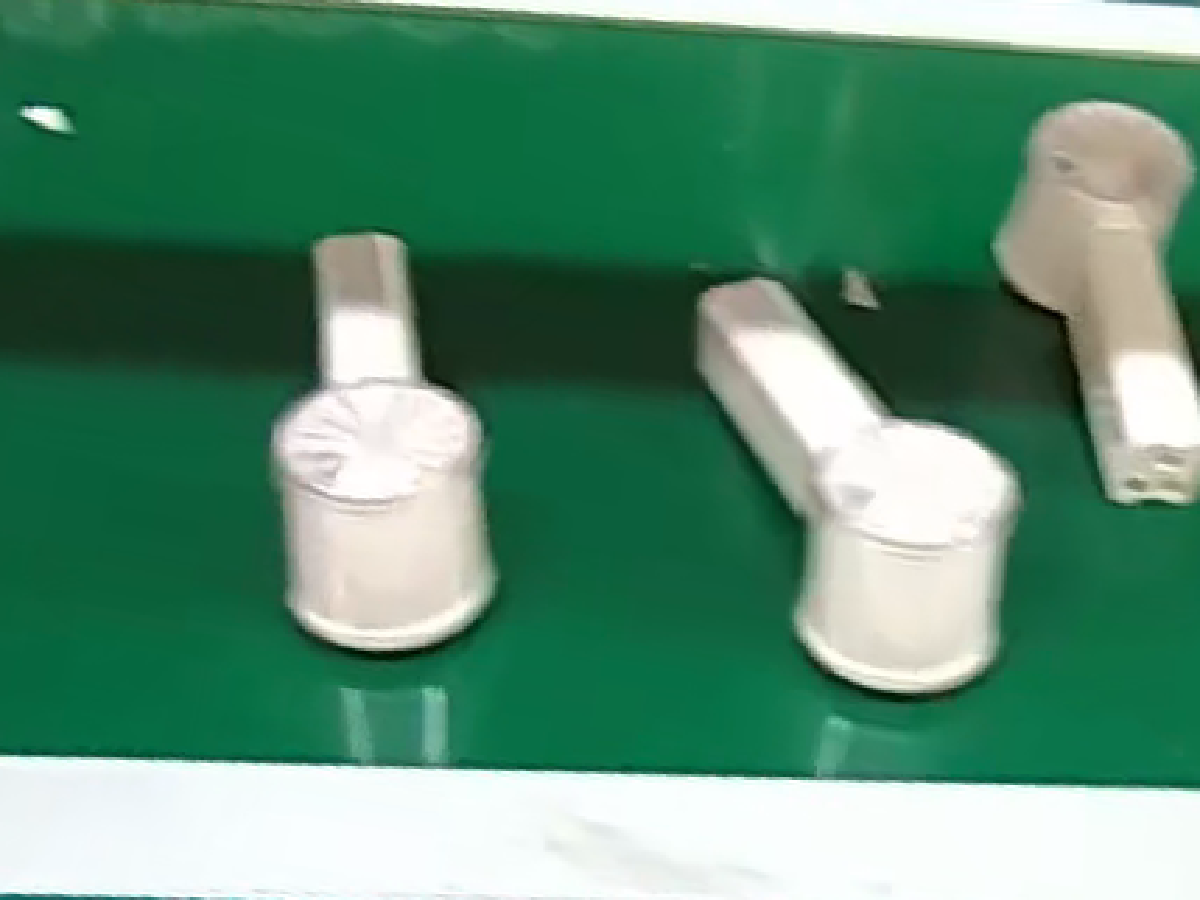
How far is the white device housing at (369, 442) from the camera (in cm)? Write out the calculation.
Edge pixels: (356, 235), (398, 653)
Real size ≈ 12.8 cm
Size in pixels = √((398 - 356)² + (653 - 235)²) = 420 px
Focal length ≈ 1700 px
Depth = focal length × real size / size in pixels = 1700 × 12.8 / 420 = 51.8 cm
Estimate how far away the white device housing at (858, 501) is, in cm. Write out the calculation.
Edge pixels: (769, 278), (926, 695)
Real size ≈ 13.5 cm
Size in pixels = √((926 - 769)² + (695 - 278)²) = 446 px
Depth = focal length × real size / size in pixels = 1700 × 13.5 / 446 = 51.5 cm
